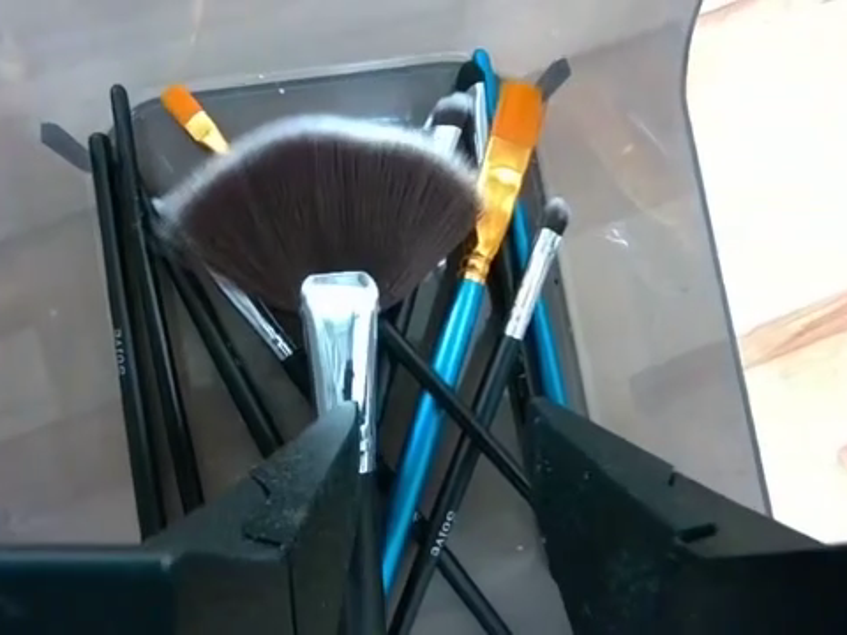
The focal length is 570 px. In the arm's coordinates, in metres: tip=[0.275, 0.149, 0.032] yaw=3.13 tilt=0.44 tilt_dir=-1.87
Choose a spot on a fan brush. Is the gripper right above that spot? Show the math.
Fan brush: pixel (314, 223)
Going straight down, the gripper lands at: (422, 411)
Gap right in the picture: about -0.024 m
Gap up in the picture: about 0.041 m
Picture right, in the arm's axes = (cos(yaw), sin(yaw)) = (cos(3.13), sin(3.13)) = (-1.000, 0.012)
Picture up, in the arm's axes = (-sin(yaw), cos(yaw)) = (-0.012, -1.000)
Move = gap right * picture right + gap up * picture up = -0.024 * (-1.000, 0.012) + 0.041 * (-0.012, -1.000) = (0.024, -0.041) m
Target = tip + move = (0.275, 0.149) + (0.024, -0.041) = (0.299, 0.108) m
Length of the move = sqrt(0.024^2 + (-0.041)^2) = 0.048 m
Lined up (within 0.02 m)? 0.048 >= 0.02, so no
